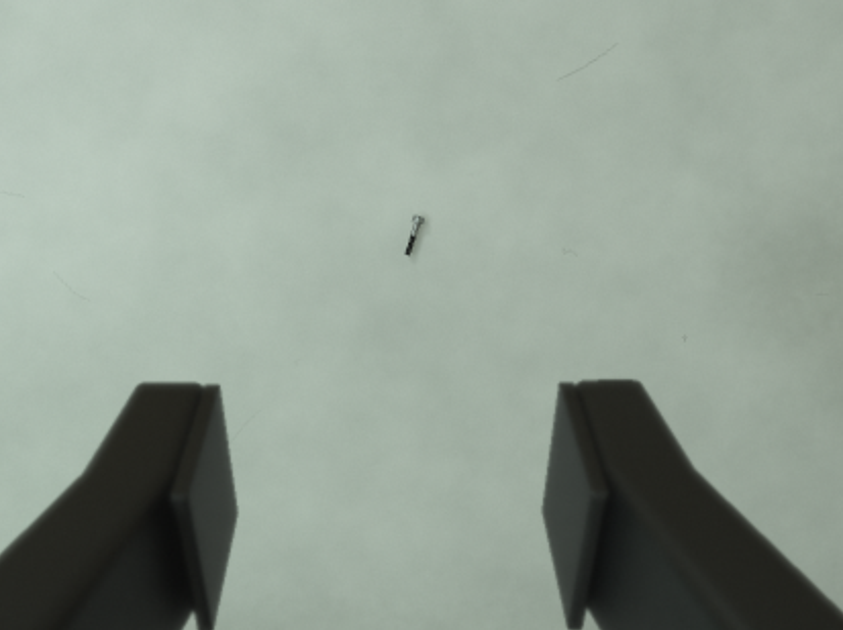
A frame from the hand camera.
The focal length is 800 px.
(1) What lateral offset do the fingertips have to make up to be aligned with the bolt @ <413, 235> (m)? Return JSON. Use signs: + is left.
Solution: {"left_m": -0.011}
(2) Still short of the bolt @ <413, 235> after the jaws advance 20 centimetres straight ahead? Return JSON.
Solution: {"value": true}
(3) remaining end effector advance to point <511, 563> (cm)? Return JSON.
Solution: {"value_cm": 19.1}
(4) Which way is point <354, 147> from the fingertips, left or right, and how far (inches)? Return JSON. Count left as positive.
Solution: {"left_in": 0.6}
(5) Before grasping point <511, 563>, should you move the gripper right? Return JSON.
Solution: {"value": true}
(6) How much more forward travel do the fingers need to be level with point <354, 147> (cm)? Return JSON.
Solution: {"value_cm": 26.7}
